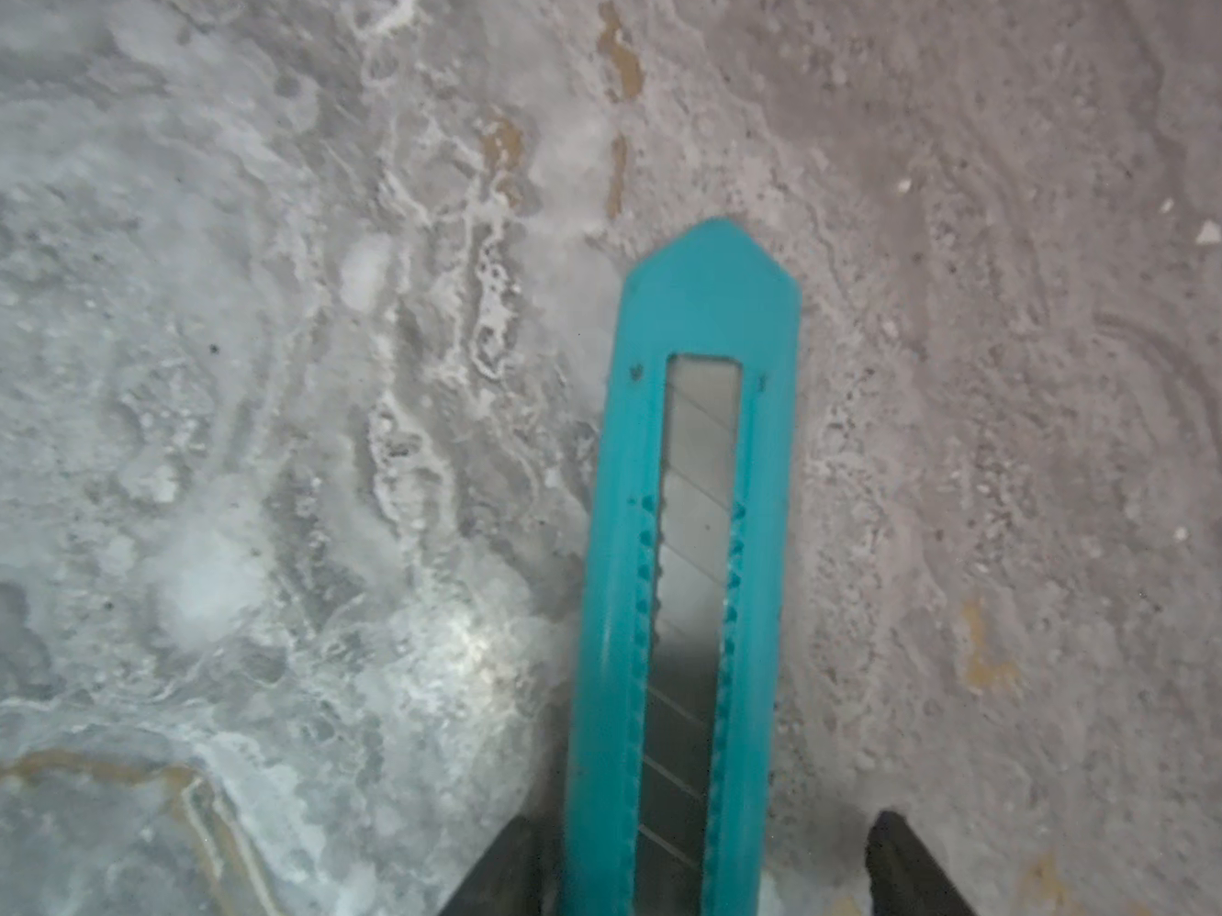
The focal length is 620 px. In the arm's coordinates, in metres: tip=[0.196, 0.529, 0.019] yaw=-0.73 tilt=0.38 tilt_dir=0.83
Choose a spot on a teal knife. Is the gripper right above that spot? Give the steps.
Teal knife: pixel (683, 579)
Where the gripper would land: (693, 850)
Offset right in the picture ≈ -0.001 m
Offset up in the picture ≈ 0.039 m
Picture right, in the arm's axes = (cos(yaw), sin(yaw)) = (cos(-0.73), sin(-0.73)) = (0.745, -0.667)
Picture up, in the arm's axes = (-sin(yaw), cos(yaw)) = (0.667, 0.745)
Move = offset right * picture right + offset up * picture up = -0.001 * (0.745, -0.667) + 0.039 * (0.667, 0.745) = (0.025, 0.030) m
Goal = tip + move = (0.196, 0.529) + (0.025, 0.030) = (0.221, 0.559) m
Distance to move = sqrt(0.025^2 + 0.030^2) = 0.039 m
Lined up (within 0.02 m)? 0.039 >= 0.02, so no
